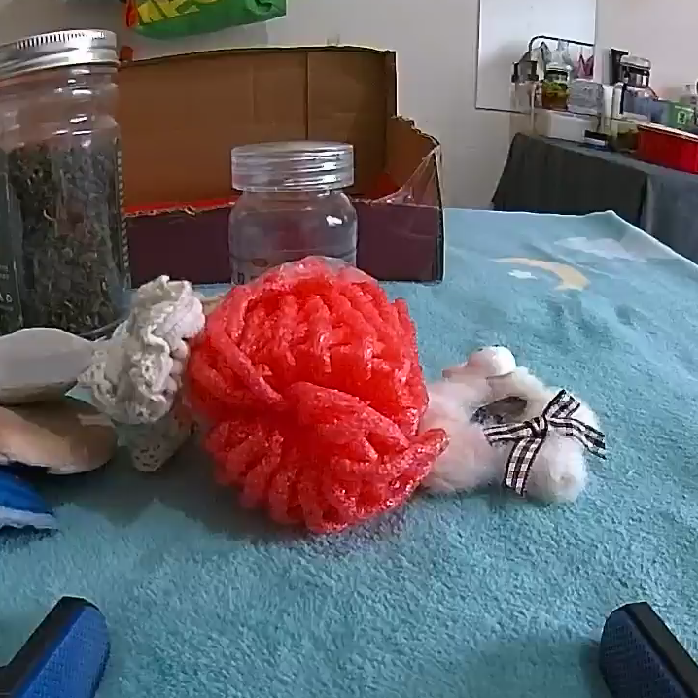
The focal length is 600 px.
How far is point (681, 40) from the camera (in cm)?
110.8
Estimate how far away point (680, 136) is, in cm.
89.2
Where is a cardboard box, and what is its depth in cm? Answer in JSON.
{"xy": [186, 109], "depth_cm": 46.6}
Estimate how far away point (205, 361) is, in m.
0.124
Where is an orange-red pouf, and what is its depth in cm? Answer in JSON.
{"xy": [304, 367], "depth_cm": 12.3}
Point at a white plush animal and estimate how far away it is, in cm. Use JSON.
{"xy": [493, 376], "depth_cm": 17.8}
